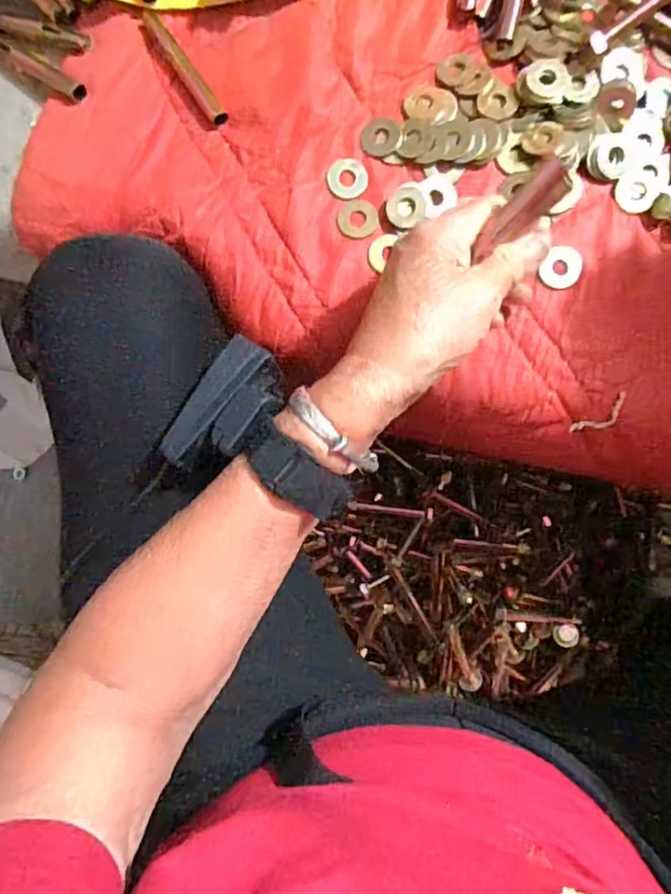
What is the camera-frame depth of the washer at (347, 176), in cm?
35.9
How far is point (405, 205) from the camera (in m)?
0.351
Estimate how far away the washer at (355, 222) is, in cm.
35.6
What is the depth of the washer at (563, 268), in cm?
35.1
